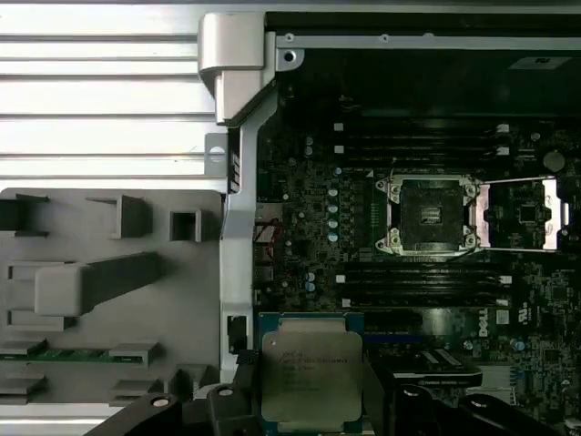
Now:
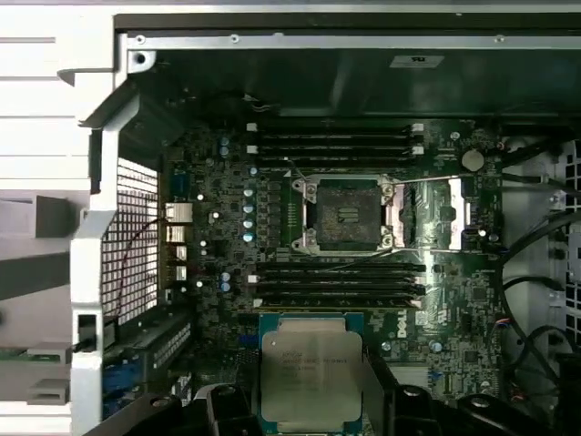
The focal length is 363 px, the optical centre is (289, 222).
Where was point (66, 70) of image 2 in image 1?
[213, 68]
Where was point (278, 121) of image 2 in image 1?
[362, 121]
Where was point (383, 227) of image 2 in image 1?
[466, 227]
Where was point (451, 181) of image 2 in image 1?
[545, 182]
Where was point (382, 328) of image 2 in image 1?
[463, 327]
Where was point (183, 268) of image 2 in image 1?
[271, 268]
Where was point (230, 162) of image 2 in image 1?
[313, 162]
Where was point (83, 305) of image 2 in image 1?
[233, 306]
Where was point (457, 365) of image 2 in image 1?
[538, 364]
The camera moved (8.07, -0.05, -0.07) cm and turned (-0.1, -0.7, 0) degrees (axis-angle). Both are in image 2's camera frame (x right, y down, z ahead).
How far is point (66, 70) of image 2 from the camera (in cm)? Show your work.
Same point in image 1: (213, 68)
Lens distortion: small
Without the rotation = (213, 68) rotated by (0.1, 0.7, 0) degrees = (218, 68)
Parallax in x = 218 − 66 = 152 px
Pixels from centre = 218 − 289 = -71 px
Depth = (focal length × move right − pixels from centre × move ahead) / parallax = (363 × 8.07 − (-71) × (-0.07)) / 152 = (2929.41 − 4.97) / 152 = 2924.44 / 152 = 19.2 cm
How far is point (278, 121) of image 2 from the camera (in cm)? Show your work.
Same point in image 1: (362, 121)
Lens distortion: small
Without the rotation = (362, 121) rotated by (0.1, 0.7, 0) degrees = (367, 120)
Parallax in x = 367 − 278 = 89 px
Pixels from centre = 367 − 289 = 78 px
Depth = (focal length × move right − pixels from centre × move ahead) / parallax = (363 × 8.07 − 78 × (-0.07)) / 89 = (2929.41 − (-5.46)) / 89 = 2934.87 / 89 = 33.0 cm
